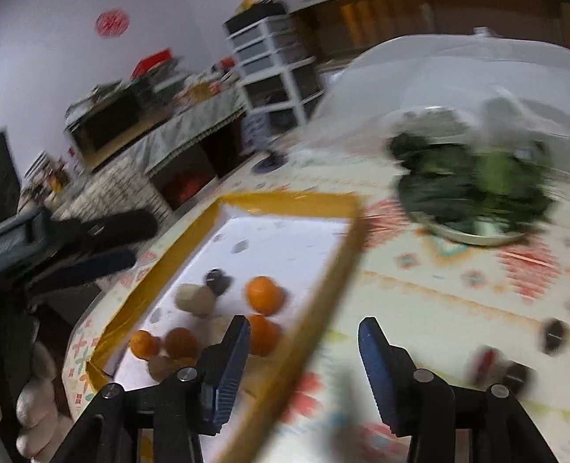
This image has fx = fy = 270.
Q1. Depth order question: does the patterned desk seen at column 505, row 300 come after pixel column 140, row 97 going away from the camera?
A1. no

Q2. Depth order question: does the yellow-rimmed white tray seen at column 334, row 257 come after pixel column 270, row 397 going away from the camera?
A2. yes

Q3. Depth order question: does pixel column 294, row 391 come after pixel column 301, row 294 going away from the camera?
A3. no

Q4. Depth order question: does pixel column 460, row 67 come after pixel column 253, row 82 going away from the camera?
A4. no

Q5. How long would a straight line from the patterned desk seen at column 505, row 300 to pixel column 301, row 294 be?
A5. about 19.4 cm

